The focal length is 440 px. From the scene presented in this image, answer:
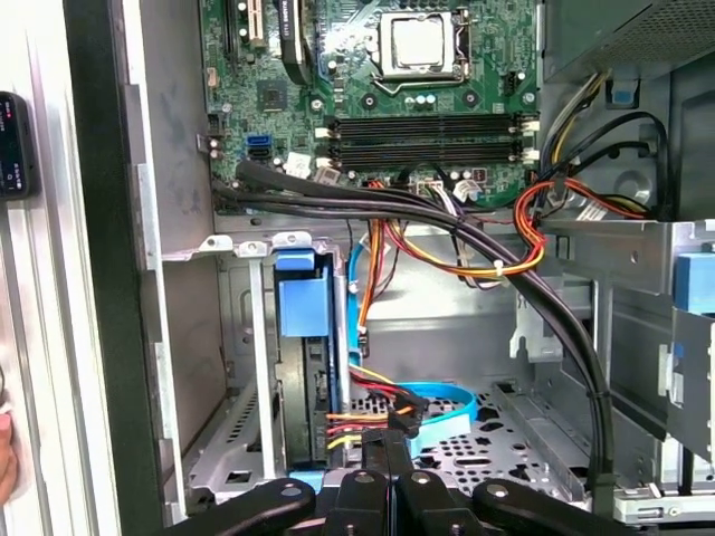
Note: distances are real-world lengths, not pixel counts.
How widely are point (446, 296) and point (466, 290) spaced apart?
0.017 meters

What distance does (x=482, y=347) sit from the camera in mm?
367

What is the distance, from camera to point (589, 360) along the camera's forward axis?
0.765ft

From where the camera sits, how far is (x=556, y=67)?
31.4cm

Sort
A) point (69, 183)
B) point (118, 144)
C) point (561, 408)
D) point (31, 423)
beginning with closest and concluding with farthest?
point (118, 144) → point (561, 408) → point (69, 183) → point (31, 423)

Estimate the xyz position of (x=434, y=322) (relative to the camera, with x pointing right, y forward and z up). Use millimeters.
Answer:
(63, 364, -40)

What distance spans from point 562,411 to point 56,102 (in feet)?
1.462

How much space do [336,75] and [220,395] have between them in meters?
0.251

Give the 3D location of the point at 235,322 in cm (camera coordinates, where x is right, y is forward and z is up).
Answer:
(-10.0, 35.9, -3.9)

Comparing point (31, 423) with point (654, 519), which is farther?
point (31, 423)

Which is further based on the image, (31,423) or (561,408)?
(31,423)

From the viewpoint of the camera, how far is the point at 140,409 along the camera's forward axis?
0.188 meters

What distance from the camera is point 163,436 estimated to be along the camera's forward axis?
0.645 feet

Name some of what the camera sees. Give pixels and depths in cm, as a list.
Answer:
- disk [295, 396]: 21.0 cm

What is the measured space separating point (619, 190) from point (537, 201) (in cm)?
7.9

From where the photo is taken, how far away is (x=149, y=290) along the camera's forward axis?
190mm

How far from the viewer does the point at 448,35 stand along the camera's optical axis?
0.318m

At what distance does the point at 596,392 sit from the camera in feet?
0.754
